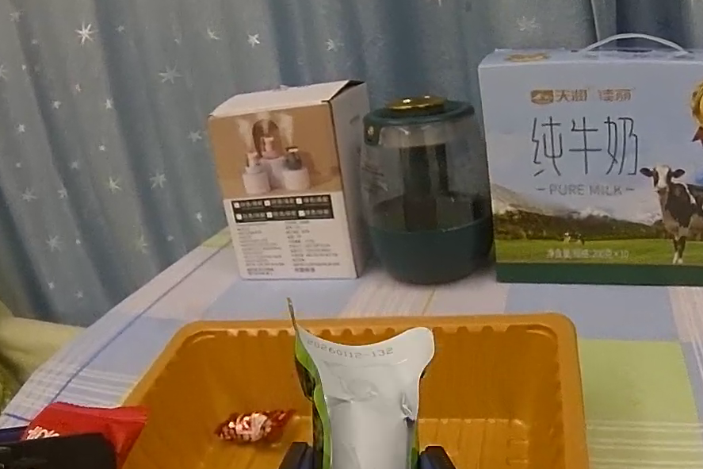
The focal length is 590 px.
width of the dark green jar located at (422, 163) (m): 0.115
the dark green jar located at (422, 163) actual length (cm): 17.5
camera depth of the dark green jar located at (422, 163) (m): 0.515
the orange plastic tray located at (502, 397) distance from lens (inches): 14.8
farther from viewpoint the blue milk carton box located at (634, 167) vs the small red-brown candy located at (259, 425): blue milk carton box
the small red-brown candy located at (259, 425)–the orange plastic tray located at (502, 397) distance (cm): 16.2
